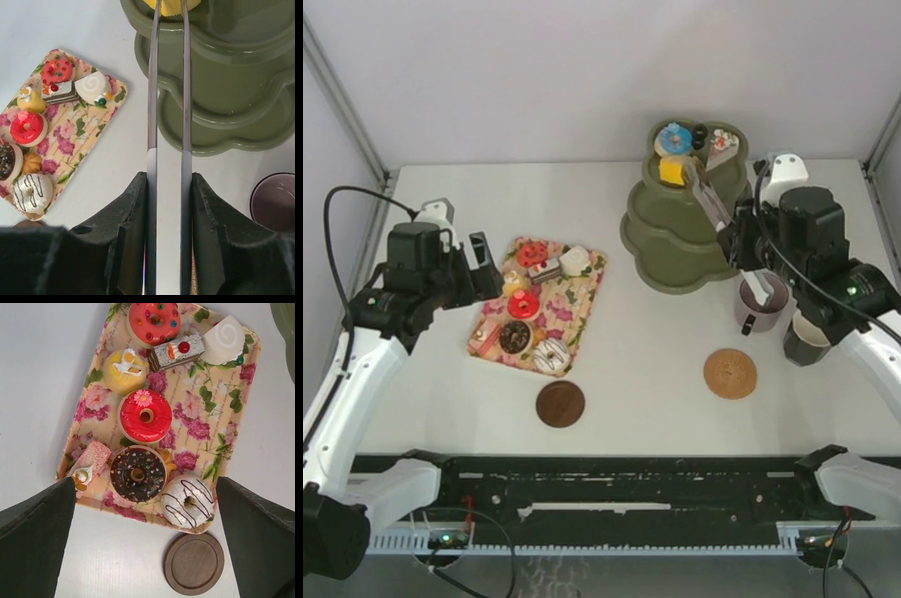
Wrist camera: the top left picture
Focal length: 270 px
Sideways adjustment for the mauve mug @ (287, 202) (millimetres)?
right 173 millimetres

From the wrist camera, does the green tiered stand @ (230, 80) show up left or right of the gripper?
right

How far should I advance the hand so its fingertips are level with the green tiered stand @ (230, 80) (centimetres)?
17.9 centimetres

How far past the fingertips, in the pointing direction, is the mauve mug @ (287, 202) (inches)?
4.1 inches

